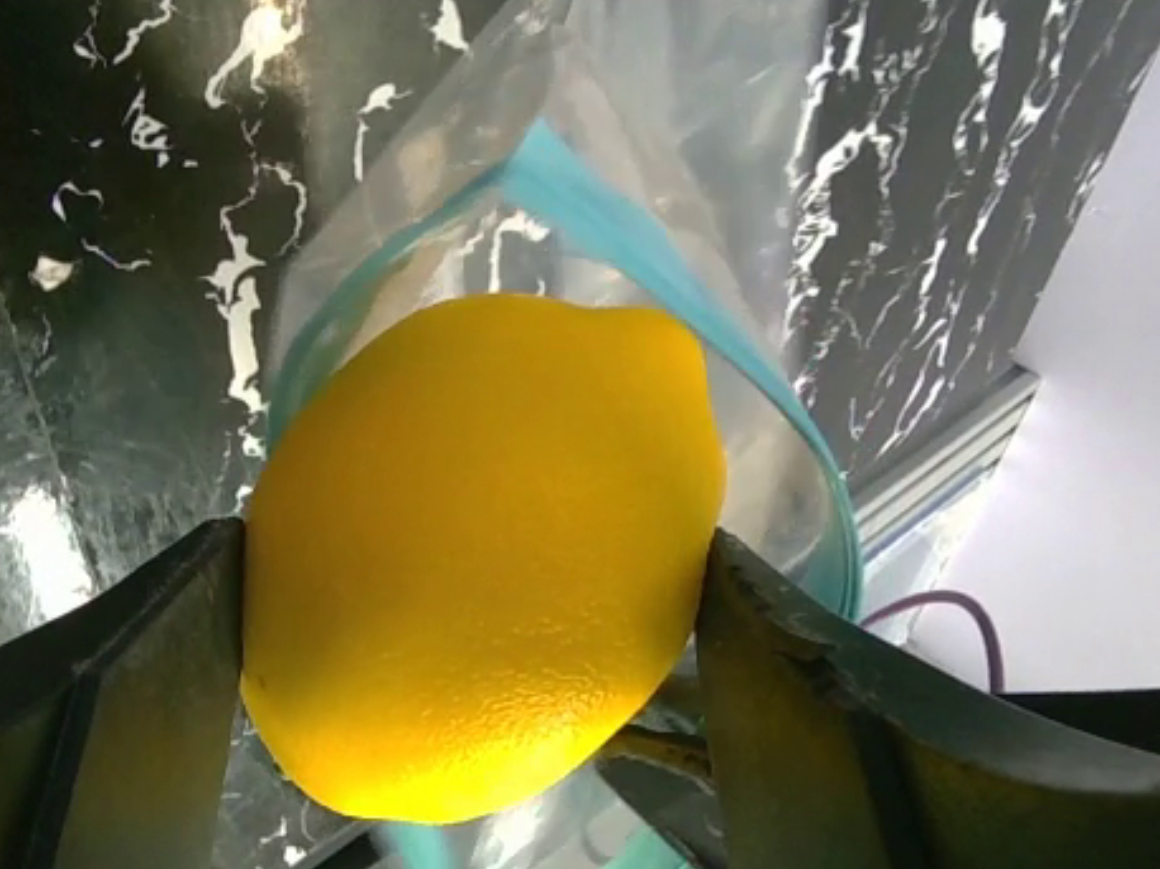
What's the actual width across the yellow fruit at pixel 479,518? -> It measures about 61 millimetres.
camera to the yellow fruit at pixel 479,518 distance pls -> 123 millimetres from the camera.
